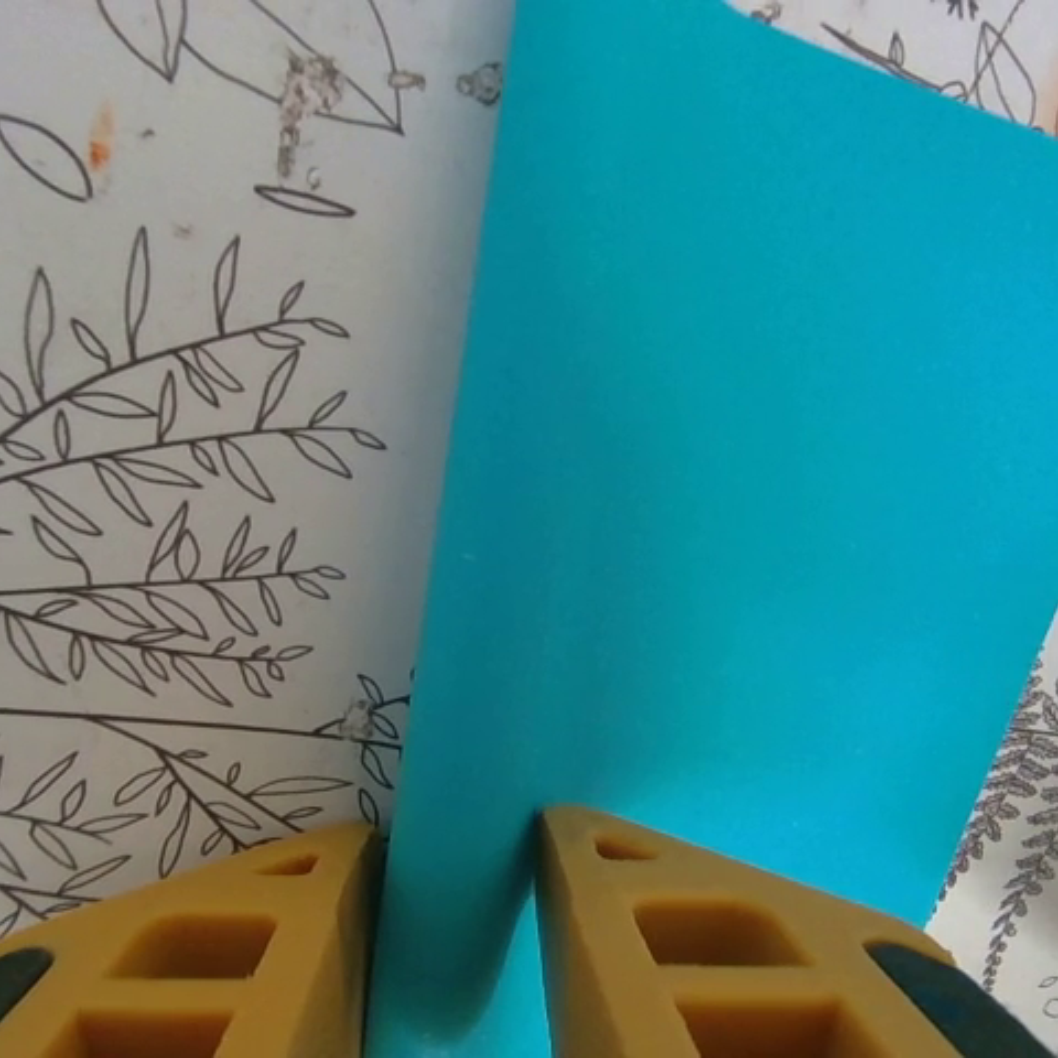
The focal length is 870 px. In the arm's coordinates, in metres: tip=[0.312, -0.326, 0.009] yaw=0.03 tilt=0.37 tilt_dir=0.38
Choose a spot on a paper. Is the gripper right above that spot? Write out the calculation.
Paper: pixel (776, 441)
Going straight down, the gripper lands at: (453, 852)
Gap right in the picture ≈ 0.036 m
Gap up in the picture ≈ 0.042 m
Picture right, in the arm's axes = (cos(yaw), sin(yaw)) = (cos(0.03), sin(0.03)) = (1.000, 0.030)
Picture up, in the arm's axes = (-sin(yaw), cos(yaw)) = (-0.030, 1.000)
Move = gap right * picture right + gap up * picture up = 0.036 * (1.000, 0.030) + 0.042 * (-0.030, 1.000) = (0.035, 0.043) m
Target = tip + move = (0.312, -0.326) + (0.035, 0.043) = (0.347, -0.283) m
Length of the move = sqrt(0.035^2 + 0.043^2) = 0.055 m
Lined up (within 0.02 m)? 0.055 >= 0.02, so no
